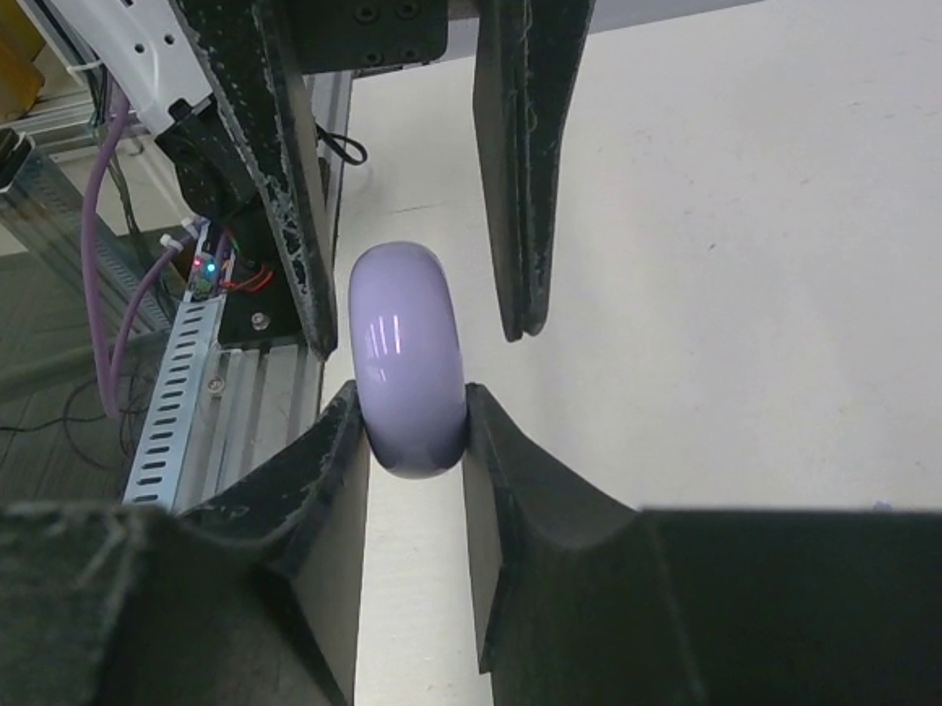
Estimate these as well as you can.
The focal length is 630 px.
Q: Do you know how wide the purple puck is?
A: 2.0 centimetres
Q: Tell me the distance from the camera to the purple puck.
A: 11.6 centimetres
Q: What is the maximum extent of the purple puck?
A: 4.7 centimetres
